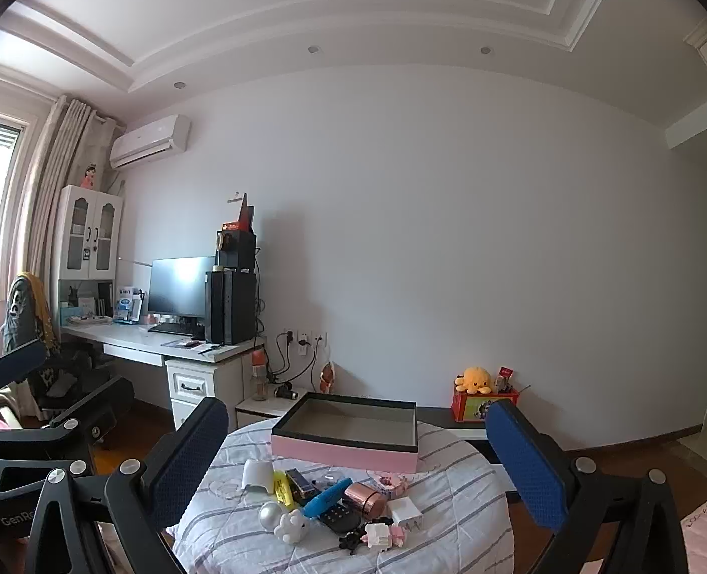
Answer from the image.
- I'd like the distance from the camera to the yellow box at (284, 489). A rough figure will do.
- The yellow box at (284, 489) lies at roughly 0.4m from the camera.
- I'd like the distance from the camera to the silver ball at (270, 515). A rough figure will do.
- The silver ball at (270, 515) lies at roughly 0.3m from the camera.
- I'd like the distance from the camera to the white desk at (157, 342). A rough figure will do.
- The white desk at (157, 342) lies at roughly 1.4m from the camera.
- I'd like the distance from the camera to the yellow plush at (477, 381). A rough figure will do.
- The yellow plush at (477, 381) lies at roughly 1.4m from the camera.
- I'd like the distance from the camera to the white charger at (405, 512). A rough figure will do.
- The white charger at (405, 512) lies at roughly 0.3m from the camera.
- I'd like the distance from the camera to the copper cylinder at (367, 500). A rough figure will do.
- The copper cylinder at (367, 500) lies at roughly 0.4m from the camera.
- The surface at (189, 320) is how far from the camera? A rough figure will do.
- The distance between the lens and the surface at (189, 320) is 1.7m.
- What's the as-the-crow-flies distance from the silver ball at (270, 515) to the white desk at (157, 342)? A rough figure will do.
- The silver ball at (270, 515) and the white desk at (157, 342) are 1.4m apart.
